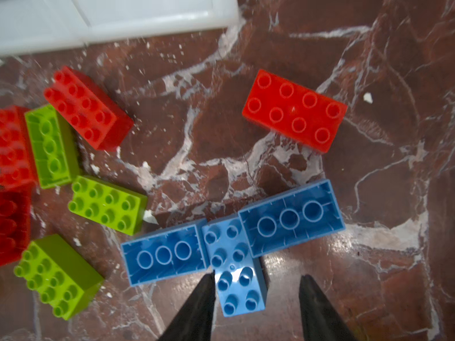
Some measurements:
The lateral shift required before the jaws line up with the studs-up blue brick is 0.4 in to the left.
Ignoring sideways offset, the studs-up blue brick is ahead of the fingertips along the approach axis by 1.3 in.
